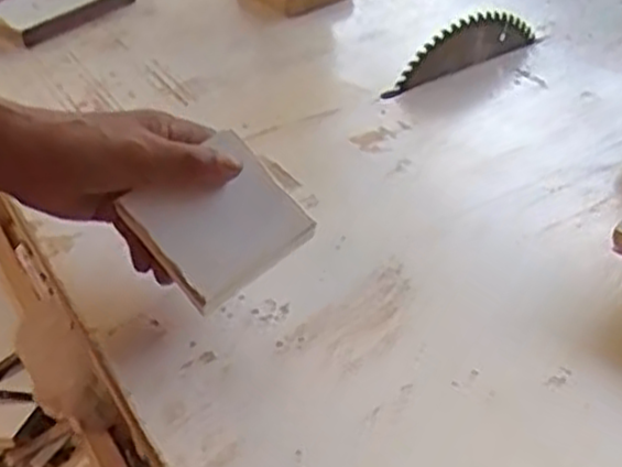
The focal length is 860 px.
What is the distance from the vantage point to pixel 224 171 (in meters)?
0.472

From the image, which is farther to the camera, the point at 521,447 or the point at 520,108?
the point at 520,108

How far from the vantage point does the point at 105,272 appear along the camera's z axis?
0.517 m

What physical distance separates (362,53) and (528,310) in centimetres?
34.0

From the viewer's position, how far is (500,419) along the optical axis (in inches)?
16.71

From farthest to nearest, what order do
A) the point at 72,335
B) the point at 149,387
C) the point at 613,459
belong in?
the point at 72,335, the point at 149,387, the point at 613,459

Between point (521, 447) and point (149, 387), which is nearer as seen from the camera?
point (521, 447)

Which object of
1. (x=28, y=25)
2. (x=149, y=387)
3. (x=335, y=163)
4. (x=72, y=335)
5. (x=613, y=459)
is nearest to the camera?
(x=613, y=459)

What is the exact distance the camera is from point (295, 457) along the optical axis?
0.412 m

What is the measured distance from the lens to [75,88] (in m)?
0.718

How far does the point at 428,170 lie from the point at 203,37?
28.8 cm

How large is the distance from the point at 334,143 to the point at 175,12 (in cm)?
29.8

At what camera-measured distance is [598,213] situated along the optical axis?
54.3 centimetres

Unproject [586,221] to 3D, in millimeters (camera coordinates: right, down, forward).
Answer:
(172, -7, 540)

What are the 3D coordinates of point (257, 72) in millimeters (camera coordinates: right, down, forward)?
(-46, -138, 737)

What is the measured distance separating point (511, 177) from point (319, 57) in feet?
0.798

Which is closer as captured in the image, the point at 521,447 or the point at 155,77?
the point at 521,447

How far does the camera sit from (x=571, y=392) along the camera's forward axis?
0.434m

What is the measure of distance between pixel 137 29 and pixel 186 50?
8.0 cm

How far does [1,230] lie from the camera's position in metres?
0.922

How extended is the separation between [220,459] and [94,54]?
0.463 m

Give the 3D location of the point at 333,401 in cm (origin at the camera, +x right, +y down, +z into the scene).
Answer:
(1.1, 8.5, 43.9)

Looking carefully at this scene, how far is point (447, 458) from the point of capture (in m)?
0.409
